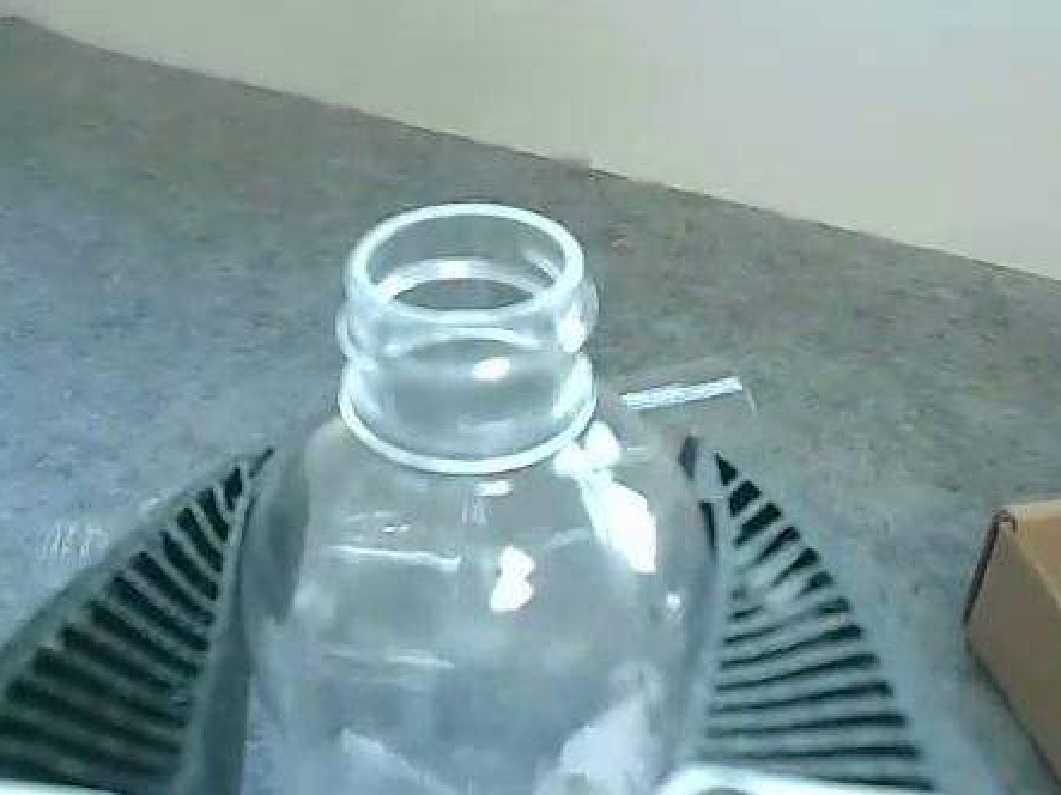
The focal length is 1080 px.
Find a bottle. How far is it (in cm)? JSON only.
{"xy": [480, 551], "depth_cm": 10.0}
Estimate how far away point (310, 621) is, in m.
0.10
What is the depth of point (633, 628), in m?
0.10
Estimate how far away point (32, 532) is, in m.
0.31
